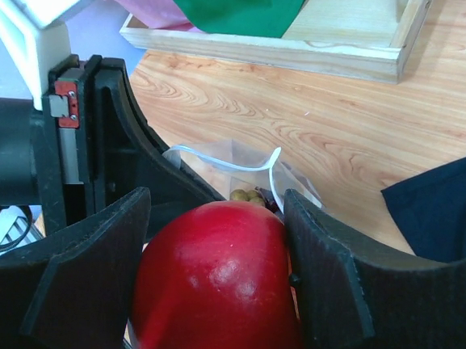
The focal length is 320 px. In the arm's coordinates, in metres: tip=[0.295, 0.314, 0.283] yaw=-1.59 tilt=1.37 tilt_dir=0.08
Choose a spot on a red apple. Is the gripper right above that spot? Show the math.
Red apple: pixel (213, 292)
Spot straight below the gripper: (326, 269)
Gap right in the picture ≈ 0.016 m (measured parallel to the ground, though from here the point appears left of the landing spot)
Gap up in the picture ≈ -0.044 m
Picture right, in the arm's axes = (cos(yaw), sin(yaw)) = (cos(-1.59), sin(-1.59)) = (-0.019, -1.000)
Picture up, in the arm's axes = (-sin(yaw), cos(yaw)) = (1.000, -0.019)
Move = gap right × picture right + gap up × picture up = 0.016 × (-0.019, -1.000) + (-0.044) × (1.000, -0.019) = (-0.044, -0.015) m
New position = tip + move = (0.295, 0.314) + (-0.044, -0.015) = (0.251, 0.299) m
Distance to move = √((-0.044)² + (-0.015)²) = 0.046 m
Lined up (within 0.02 m)? 0.046 ≥ 0.02, so no
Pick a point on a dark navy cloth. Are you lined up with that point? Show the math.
Dark navy cloth: pixel (439, 207)
Spot straight below the gripper: (326, 269)
Gap right in the picture ≈ 0.128 m
Gap up in the picture ≈ 0.052 m
Picture right, in the arm's axes = (cos(yaw), sin(yaw)) = (cos(-1.59), sin(-1.59)) = (-0.019, -1.000)
Picture up, in the arm's axes = (-sin(yaw), cos(yaw)) = (1.000, -0.019)
Move = gap right × picture right + gap up × picture up = 0.128 × (-0.019, -1.000) + 0.052 × (1.000, -0.019) = (0.050, -0.129) m
New position = tip + move = (0.295, 0.314) + (0.050, -0.129) = (0.345, 0.185) m
Distance to move = √(0.050² + (-0.129)²) = 0.138 m
Lined up (within 0.02 m)? 0.138 ≥ 0.02, so no
